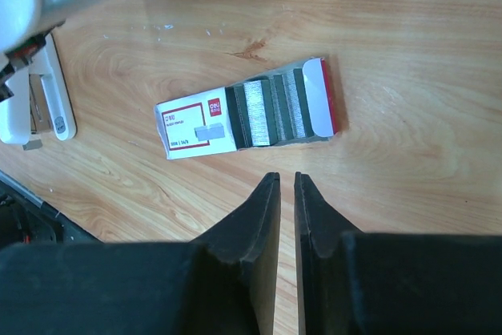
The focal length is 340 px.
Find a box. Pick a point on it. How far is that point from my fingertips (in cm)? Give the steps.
Where the fingertips would meet: pixel (272, 182), depth ≈ 14.9 cm
Box: pixel (271, 110), depth ≈ 18.5 cm
Forward = object depth − fingertip depth = 18.5 − 14.9 = 3.6 cm
Right of the fingertips ≈ -0.2 cm
Down from the fingertips ≈ -3.4 cm
Total distance = √(forward² + right² + down²) = √(3.6² + (-0.2)² + (-3.4)²) = 5.0 cm
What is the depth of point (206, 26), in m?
0.21
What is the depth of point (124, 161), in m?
0.29
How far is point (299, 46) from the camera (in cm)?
17.9
